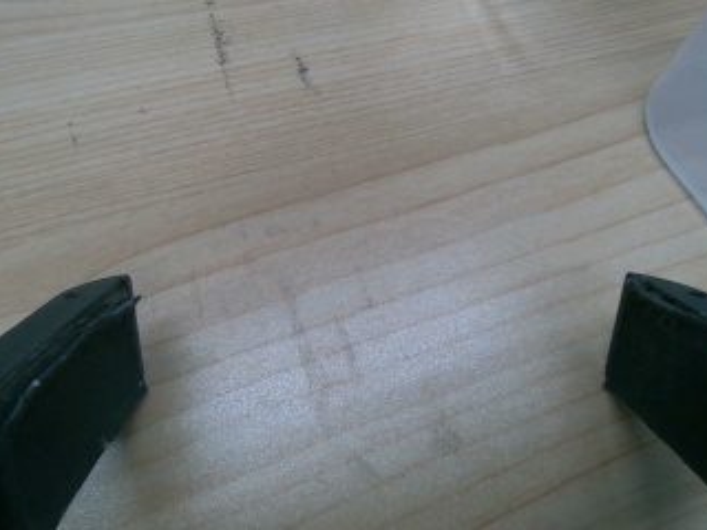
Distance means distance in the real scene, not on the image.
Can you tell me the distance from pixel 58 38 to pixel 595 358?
0.541ft

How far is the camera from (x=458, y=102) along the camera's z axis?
131 mm

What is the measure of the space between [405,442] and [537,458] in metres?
0.025

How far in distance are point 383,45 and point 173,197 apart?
76mm

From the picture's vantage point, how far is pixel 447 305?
10.5 centimetres

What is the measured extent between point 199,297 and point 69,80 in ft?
0.257

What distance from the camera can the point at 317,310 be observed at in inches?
4.06

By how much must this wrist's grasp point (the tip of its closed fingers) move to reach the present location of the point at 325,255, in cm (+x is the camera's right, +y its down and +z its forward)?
(-0.9, -0.9, -0.4)

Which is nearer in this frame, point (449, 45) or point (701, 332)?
point (701, 332)

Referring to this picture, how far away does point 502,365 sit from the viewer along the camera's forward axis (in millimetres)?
100

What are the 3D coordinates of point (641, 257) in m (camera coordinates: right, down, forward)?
(0.066, -0.002, 0.113)

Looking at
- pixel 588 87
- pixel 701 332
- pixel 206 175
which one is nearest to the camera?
pixel 701 332

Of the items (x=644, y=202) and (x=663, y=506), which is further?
(x=644, y=202)

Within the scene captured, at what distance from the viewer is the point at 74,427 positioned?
2.51 inches

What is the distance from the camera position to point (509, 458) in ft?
0.304

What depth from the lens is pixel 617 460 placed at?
0.308 ft

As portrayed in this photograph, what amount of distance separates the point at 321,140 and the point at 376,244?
33 millimetres

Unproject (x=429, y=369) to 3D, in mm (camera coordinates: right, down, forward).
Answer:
(15, 21, 99)

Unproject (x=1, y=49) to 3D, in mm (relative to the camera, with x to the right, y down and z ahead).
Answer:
(-103, -63, 131)

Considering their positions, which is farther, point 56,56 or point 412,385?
point 56,56

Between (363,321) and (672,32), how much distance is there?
0.433 ft

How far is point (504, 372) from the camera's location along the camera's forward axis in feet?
0.327

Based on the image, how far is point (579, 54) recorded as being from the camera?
143mm

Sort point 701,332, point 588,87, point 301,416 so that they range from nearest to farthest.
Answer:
point 701,332, point 301,416, point 588,87

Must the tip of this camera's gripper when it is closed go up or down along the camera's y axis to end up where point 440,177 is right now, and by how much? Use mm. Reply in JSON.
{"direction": "up", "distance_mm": 28}

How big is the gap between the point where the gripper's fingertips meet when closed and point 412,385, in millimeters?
25

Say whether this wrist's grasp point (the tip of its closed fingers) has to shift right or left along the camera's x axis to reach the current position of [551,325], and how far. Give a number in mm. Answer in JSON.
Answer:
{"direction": "right", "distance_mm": 39}
